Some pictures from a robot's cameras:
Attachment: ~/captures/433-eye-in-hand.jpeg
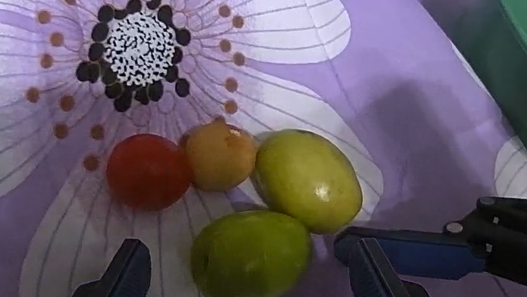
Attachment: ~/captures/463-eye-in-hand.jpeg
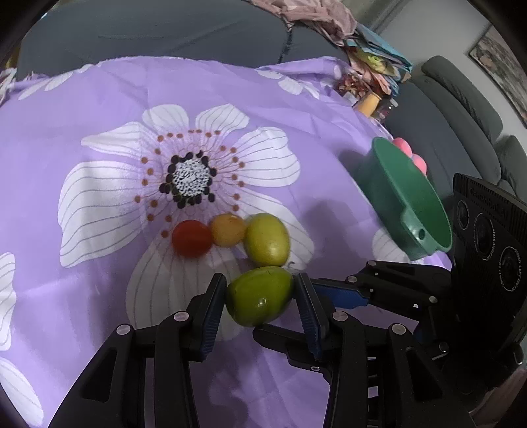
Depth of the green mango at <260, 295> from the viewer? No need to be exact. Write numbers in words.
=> Four inches
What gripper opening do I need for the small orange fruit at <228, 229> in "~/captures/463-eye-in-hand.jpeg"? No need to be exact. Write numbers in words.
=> One inch
